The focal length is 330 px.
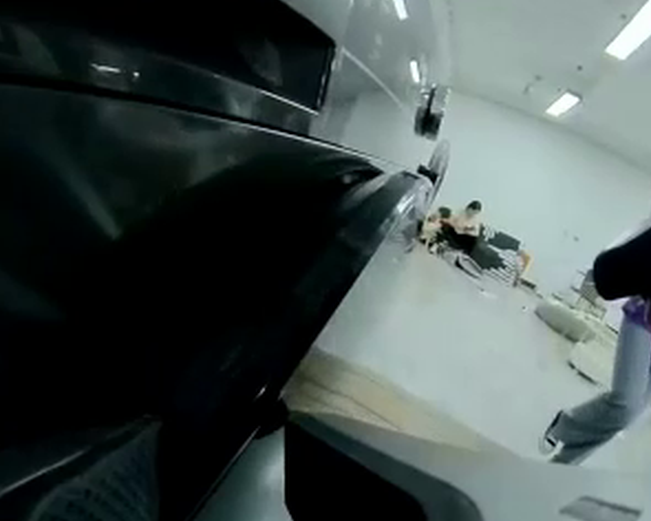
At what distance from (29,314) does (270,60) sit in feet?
0.374

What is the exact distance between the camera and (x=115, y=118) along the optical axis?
0.071 m

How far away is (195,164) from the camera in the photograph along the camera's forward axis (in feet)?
0.317

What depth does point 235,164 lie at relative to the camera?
0.109 metres

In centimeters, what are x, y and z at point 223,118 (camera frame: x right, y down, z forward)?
(-3.1, -4.7, 9.9)

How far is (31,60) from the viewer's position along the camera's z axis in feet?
0.141

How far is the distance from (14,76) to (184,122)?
2.03 inches

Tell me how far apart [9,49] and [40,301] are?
0.064 m

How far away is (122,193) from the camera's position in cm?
7.9

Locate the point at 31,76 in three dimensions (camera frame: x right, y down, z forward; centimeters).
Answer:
(-5.6, -3.8, 4.4)

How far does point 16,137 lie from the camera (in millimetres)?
46

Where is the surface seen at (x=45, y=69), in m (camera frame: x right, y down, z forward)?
(-0.054, -0.040, 0.046)

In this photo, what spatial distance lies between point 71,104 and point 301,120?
8.5 centimetres

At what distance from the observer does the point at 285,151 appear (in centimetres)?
12.6

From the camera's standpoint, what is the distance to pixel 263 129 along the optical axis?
114 mm

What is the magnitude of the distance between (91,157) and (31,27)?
4.0 centimetres

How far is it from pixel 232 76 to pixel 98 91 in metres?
0.045

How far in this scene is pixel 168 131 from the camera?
8.7 centimetres
